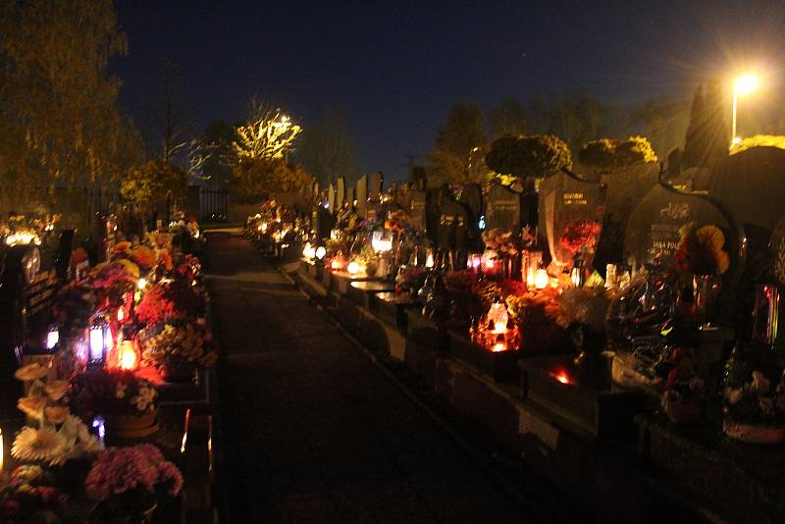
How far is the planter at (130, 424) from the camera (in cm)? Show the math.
Endpoints: (107, 430), (158, 422)
Physical size ≈ 33.6 cm
Size in the image = √((158 − 107)² + (430 − 422)²) = 52 px
Focal length ≈ 710 px
Distance from the camera = focal length × physical size ÷ size in the image = 710 × 33.6 ÷ 52 = 458.8 cm
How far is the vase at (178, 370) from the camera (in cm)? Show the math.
Endpoints: (160, 371), (195, 371)
Physical size ≈ 30.2 cm
Size in the image = 195 − 160 = 35 px
Distance from the camera = focal length × physical size ÷ size in the image = 710 × 30.2 ÷ 35 = 612.6 cm
